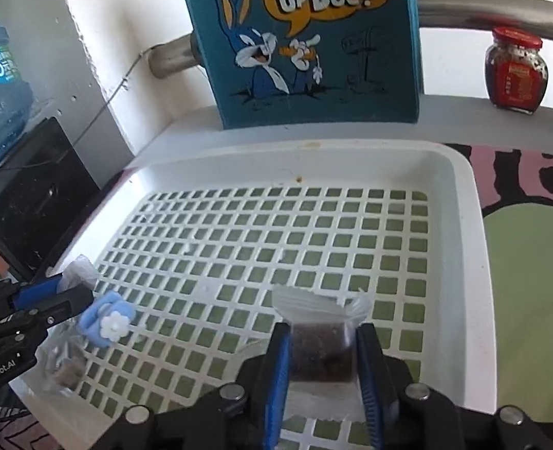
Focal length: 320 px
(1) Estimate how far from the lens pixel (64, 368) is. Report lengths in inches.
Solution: Approximately 6.1 in.
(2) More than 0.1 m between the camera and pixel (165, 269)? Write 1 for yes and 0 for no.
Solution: 1
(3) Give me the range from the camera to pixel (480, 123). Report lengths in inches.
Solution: It's roughly 10.8 in from the lens.
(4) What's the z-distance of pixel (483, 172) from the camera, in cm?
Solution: Pixel (483, 172) sits about 20.6 cm away.
